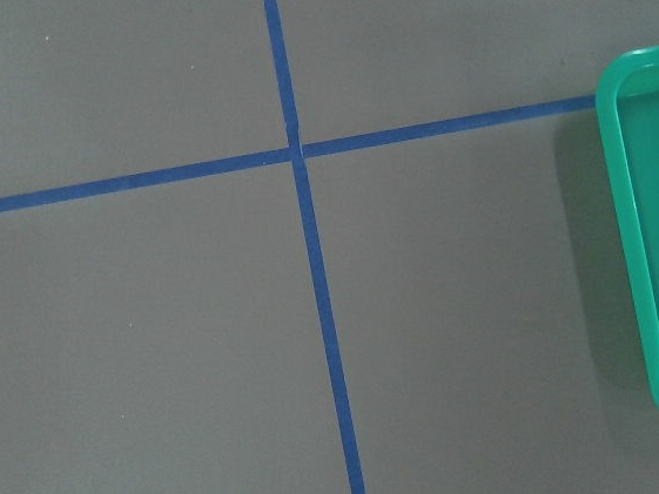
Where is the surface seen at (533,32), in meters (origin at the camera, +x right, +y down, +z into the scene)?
(0.152, -0.160, 0.405)

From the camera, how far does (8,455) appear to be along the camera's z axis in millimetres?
386

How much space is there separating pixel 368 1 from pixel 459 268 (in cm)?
20.8

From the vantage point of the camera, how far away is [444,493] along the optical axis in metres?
0.395

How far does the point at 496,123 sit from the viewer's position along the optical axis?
40.3 cm

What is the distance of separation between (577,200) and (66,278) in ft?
1.234

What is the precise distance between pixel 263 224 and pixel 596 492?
0.313 metres

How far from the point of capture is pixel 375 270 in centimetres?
39.7

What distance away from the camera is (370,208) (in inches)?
15.69

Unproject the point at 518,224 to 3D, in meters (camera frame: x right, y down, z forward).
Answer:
(0.140, -0.016, 0.401)

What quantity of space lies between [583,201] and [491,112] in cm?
9.5

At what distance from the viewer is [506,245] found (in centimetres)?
40.1

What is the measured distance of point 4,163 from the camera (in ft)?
1.282

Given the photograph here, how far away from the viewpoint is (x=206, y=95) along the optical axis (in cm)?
39.6

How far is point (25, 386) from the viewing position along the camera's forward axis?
0.387 m

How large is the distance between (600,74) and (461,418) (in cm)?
27.6

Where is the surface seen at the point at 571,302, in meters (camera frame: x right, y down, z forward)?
(0.179, 0.041, 0.401)

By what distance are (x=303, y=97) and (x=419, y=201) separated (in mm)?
114
